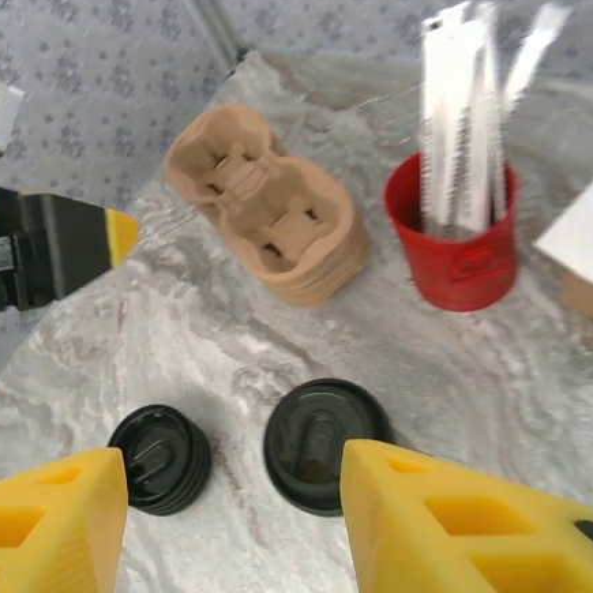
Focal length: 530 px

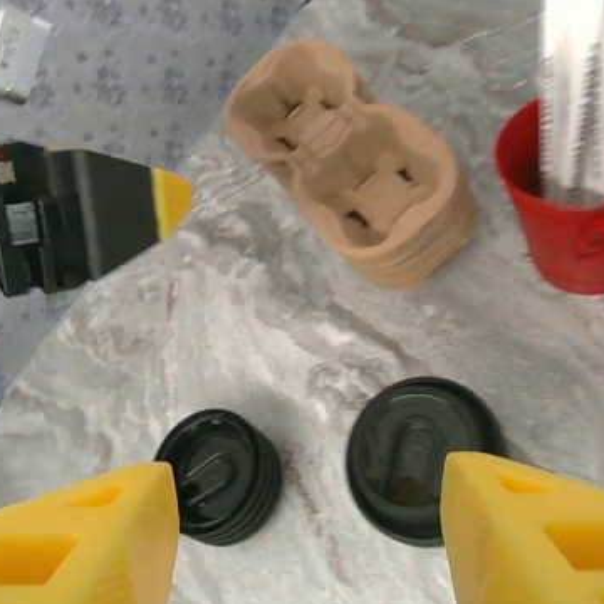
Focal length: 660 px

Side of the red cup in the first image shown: right.
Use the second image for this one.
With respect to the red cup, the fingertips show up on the left side of the frame.
